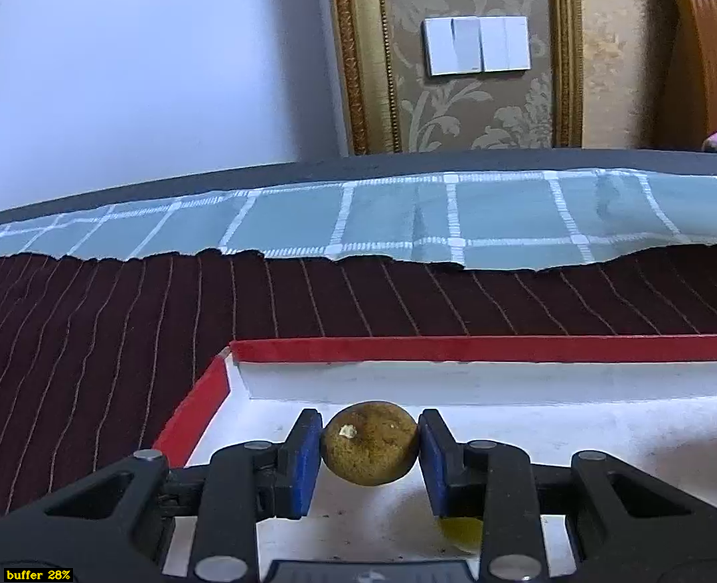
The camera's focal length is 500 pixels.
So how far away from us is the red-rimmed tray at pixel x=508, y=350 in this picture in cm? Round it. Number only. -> 20
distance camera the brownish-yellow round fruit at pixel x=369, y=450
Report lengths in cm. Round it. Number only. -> 13
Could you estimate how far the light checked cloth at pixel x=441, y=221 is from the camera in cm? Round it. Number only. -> 38
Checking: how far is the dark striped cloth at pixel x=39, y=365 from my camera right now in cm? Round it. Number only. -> 28
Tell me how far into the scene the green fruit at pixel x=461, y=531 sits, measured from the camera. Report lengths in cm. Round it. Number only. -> 15
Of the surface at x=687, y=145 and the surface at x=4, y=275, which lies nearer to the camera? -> surface at x=4, y=275
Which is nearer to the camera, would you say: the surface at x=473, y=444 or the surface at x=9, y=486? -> surface at x=473, y=444
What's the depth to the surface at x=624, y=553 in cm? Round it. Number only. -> 6
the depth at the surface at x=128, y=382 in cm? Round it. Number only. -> 26
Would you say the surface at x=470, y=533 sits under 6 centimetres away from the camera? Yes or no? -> no
